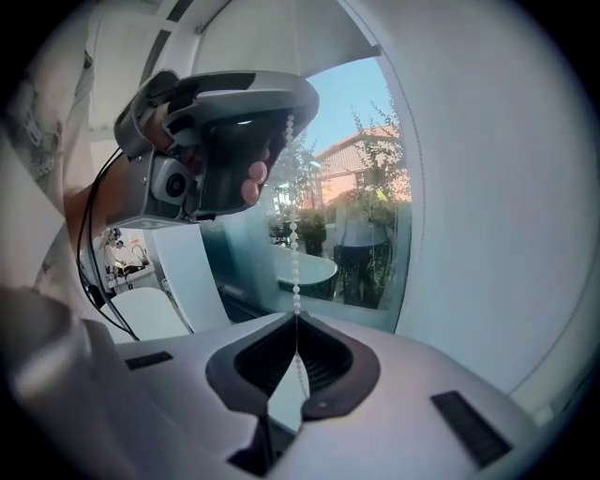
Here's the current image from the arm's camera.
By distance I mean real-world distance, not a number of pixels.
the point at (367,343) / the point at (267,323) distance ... 6 cm
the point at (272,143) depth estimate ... 10 cm
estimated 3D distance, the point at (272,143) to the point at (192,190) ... 8 cm
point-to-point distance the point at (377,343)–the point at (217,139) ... 18 cm
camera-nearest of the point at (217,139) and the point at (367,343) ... the point at (367,343)
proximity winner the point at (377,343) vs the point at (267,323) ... the point at (377,343)
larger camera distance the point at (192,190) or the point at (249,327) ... the point at (192,190)
